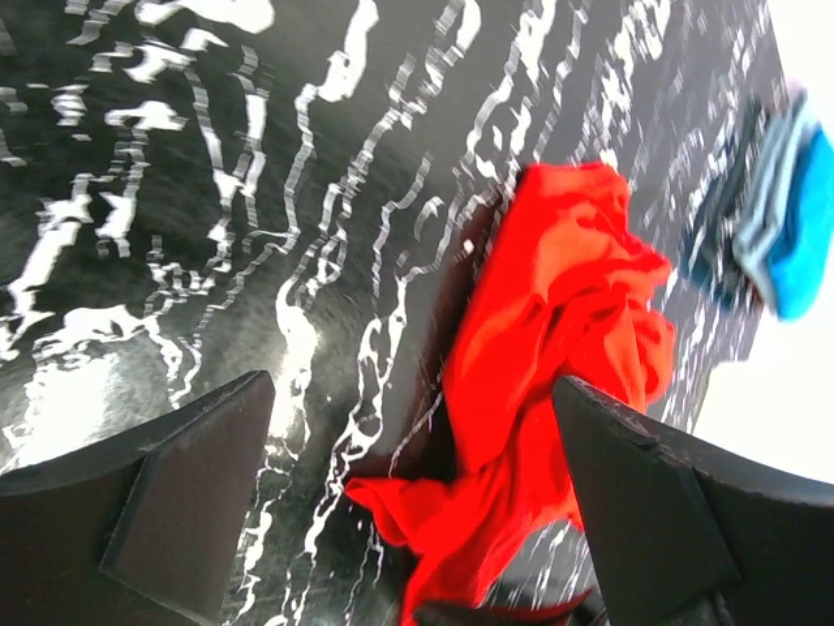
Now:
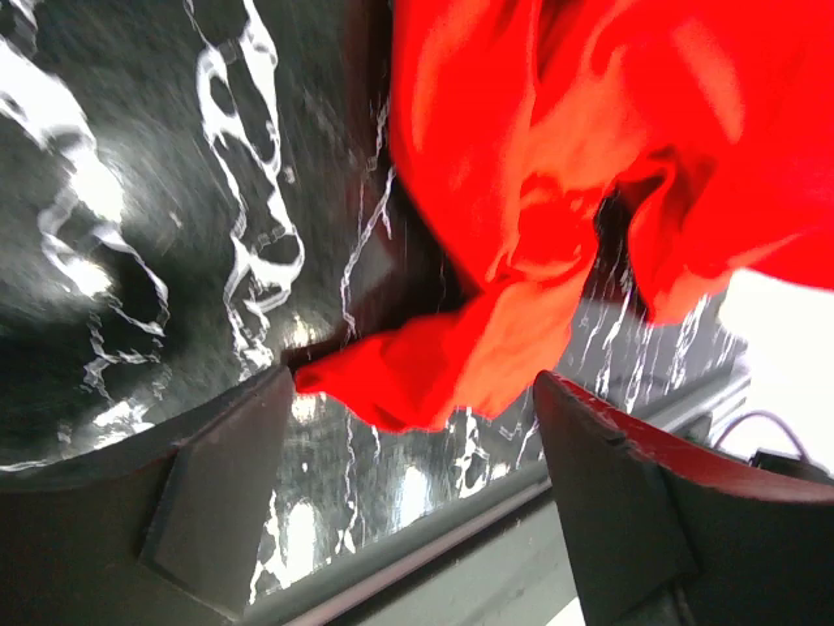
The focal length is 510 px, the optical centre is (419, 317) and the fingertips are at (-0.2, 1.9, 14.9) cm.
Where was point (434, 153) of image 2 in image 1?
[470, 384]
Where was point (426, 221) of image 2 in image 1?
[454, 423]
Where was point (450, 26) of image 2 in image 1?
[498, 319]
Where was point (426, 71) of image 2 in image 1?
[478, 342]
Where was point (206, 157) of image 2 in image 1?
[354, 369]
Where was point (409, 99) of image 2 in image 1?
[464, 353]
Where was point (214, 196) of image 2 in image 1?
[350, 389]
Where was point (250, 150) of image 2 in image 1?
[376, 369]
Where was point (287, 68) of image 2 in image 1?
[408, 330]
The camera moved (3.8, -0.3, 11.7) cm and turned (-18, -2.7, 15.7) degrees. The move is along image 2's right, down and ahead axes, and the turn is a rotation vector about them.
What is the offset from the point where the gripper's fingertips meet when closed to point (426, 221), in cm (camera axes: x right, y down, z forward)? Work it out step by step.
Same point in image 1: (454, 423)
Lens distortion: small
Without the rotation = (454, 423) rotated by (18, 2.7, -15.7) degrees = (483, 247)
Disparity in x = 483 - 426 = 57 px
Pixels from centre = 483 - 419 = 64 px
Depth = (focal length × move right - pixels from centre × move ahead) / disparity = (510 × 3.8 - 64 × 11.7) / 57 = (1938 - 748.8) / 57 = 1189.2 / 57 = 20.9 cm
Right of the camera = (x - centre x) × depth / focal length = (426 - 419) × 20.9 / 510 = 0.3 cm
Down from the camera = (y - centre y) × depth / focal length = (221 - 317) × 20.9 / 510 = -3.9 cm
Offset = (right, down, depth) - fingertips = (0.3, -3.9, 20.9) - (-0.2, 1.9, 14.9) = (0.5, -5.8, 6.0) cm
Between the fingers? no
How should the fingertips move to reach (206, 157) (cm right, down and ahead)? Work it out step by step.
Same point in image 1: (354, 369)
Lens distortion: small
Without the rotation = (354, 369) rotated by (18, 2.7, -15.7) degrees = (372, 222)
Disparity in x = 372 - 206 = 166 px
Pixels from centre = 372 - 419 = -47 px
Depth = (focal length × move right - pixels from centre × move ahead) / disparity = (510 × 3.8 - (-47) × 11.7) / 166 = (1938 - (-549.9)) / 166 = 2487.9 / 166 = 15.0 cm
Right of the camera = (x - centre x) × depth / focal length = (206 - 419) × 15.0 / 510 = -6.3 cm
Down from the camera = (y - centre y) × depth / focal length = (157 - 317) × 15.0 / 510 = -4.7 cm
Offset = (right, down, depth) - fingertips = (-6.3, -4.7, 15.0) - (-0.2, 1.9, 14.9) = (-6.1, -6.6, 0.1) cm
Between the fingers? no
